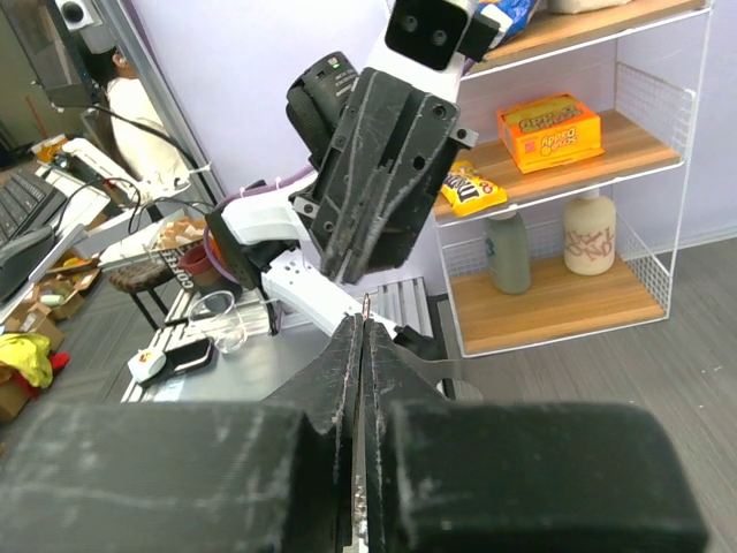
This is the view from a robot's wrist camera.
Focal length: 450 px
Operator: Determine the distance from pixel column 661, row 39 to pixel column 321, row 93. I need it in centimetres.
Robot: 57.2 cm
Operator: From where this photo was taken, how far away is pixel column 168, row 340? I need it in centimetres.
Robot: 94.5 cm
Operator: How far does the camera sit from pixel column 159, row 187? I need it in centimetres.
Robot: 123.9 cm
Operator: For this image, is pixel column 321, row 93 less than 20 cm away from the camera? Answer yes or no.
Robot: no
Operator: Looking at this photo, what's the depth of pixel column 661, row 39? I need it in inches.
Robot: 24.5 in
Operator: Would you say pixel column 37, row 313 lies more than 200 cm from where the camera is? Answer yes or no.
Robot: yes
